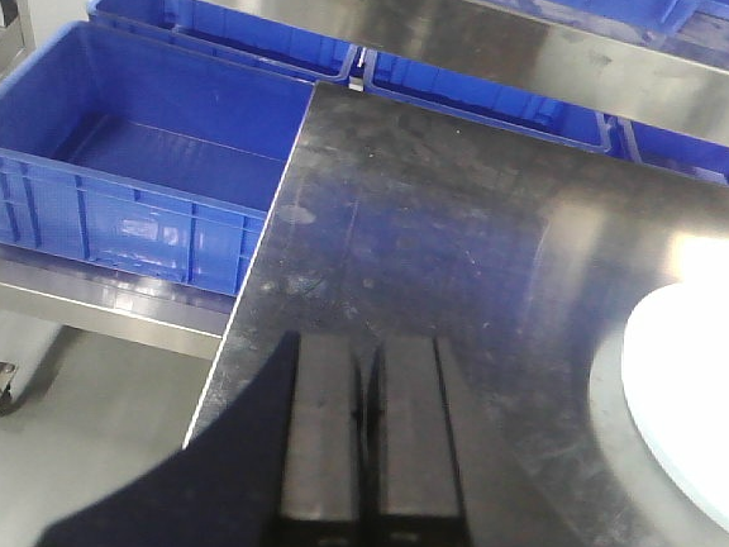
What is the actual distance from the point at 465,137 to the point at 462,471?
0.460 m

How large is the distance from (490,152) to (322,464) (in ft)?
1.493

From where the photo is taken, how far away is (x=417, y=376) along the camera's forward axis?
10.4cm

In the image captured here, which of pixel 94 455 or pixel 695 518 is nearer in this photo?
pixel 695 518

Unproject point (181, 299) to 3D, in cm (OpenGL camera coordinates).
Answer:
(-24.4, -3.5, -84.0)

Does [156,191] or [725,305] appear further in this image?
[156,191]

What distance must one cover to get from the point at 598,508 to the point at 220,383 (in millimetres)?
195

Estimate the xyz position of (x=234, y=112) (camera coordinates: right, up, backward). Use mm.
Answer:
(-212, 265, -1017)

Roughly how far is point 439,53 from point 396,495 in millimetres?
452

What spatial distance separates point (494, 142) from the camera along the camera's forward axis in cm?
52.0

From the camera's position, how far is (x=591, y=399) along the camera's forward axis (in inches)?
14.35

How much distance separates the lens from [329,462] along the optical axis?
8.5cm

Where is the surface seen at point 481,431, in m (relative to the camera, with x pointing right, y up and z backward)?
(0.017, -0.022, -0.092)

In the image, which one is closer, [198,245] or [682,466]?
[682,466]

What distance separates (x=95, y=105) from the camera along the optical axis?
1.027 meters

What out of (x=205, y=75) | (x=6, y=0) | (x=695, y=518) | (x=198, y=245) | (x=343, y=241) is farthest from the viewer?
(x=6, y=0)

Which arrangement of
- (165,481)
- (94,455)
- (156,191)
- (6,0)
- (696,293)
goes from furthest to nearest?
(6,0) → (94,455) → (156,191) → (696,293) → (165,481)

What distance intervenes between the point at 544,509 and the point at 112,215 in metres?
0.779

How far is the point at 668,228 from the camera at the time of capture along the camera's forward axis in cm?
48.9

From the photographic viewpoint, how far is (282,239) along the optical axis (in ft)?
1.300

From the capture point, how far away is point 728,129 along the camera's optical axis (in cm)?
49.9

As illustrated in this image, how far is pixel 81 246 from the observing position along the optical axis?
82.3 cm

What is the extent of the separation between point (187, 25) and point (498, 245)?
96.5 cm
